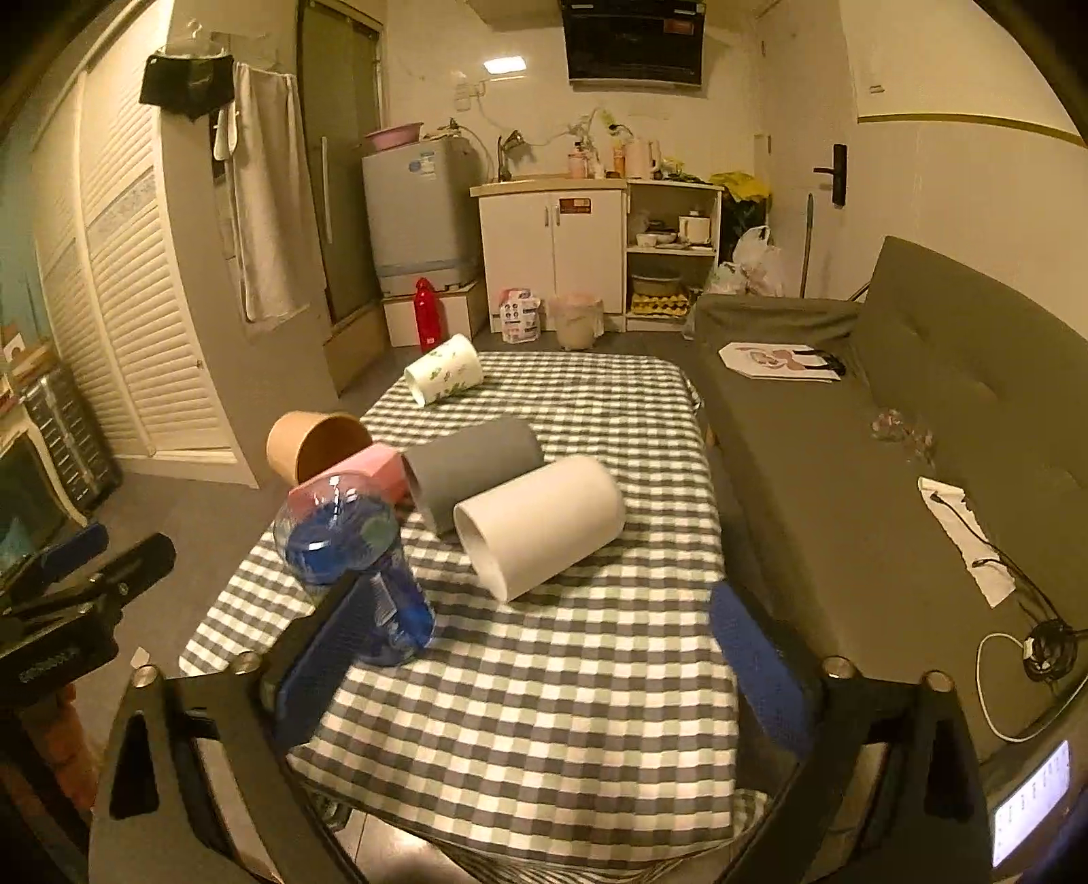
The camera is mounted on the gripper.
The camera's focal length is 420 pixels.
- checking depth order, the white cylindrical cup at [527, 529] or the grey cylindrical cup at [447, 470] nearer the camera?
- The white cylindrical cup is in front.
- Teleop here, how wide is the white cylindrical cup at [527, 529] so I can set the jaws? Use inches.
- I'd say 2.6 in.
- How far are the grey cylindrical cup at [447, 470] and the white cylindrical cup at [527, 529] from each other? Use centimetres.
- About 8.4 cm, straight-line.
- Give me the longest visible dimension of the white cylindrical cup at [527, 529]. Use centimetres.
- It's 11.7 cm long.
